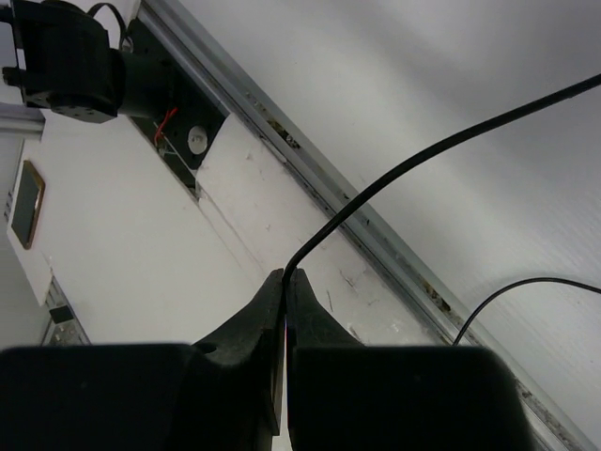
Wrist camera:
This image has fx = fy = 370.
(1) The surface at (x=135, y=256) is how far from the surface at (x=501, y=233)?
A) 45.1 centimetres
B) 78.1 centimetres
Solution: A
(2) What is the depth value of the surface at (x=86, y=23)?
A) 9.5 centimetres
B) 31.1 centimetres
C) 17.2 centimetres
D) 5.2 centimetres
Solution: B
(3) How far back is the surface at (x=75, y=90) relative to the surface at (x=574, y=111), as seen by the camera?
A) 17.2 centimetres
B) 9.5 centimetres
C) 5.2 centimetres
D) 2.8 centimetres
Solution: B
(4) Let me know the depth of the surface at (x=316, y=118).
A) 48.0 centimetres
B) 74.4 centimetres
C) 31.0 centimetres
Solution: C
